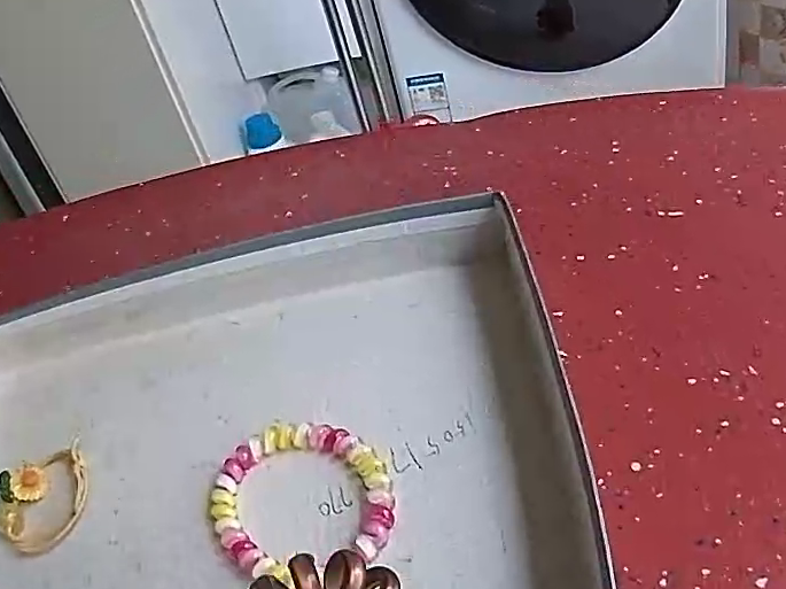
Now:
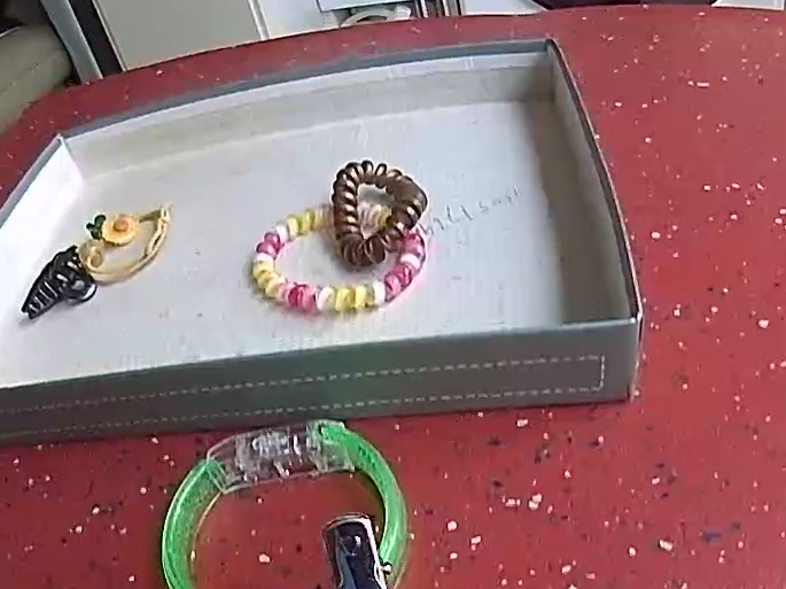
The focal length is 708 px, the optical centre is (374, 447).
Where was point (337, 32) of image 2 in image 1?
[259, 160]
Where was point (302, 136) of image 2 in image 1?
[226, 324]
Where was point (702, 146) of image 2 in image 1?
[683, 313]
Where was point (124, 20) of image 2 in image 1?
[40, 115]
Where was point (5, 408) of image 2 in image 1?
out of view
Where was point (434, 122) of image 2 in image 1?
[370, 302]
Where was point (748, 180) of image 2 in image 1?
[739, 360]
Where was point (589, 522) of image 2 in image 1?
out of view
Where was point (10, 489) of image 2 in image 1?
out of view
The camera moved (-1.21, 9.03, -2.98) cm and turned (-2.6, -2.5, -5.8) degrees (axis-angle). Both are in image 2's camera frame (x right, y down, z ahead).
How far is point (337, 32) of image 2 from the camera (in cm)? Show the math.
In image 1: (259, 160)
Lens distortion: too large to triangulate
Depth by eye ≈ 44.6 cm
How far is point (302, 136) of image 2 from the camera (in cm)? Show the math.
In image 1: (226, 324)
Lens distortion: too large to triangulate
Depth by eye ≈ 35.4 cm
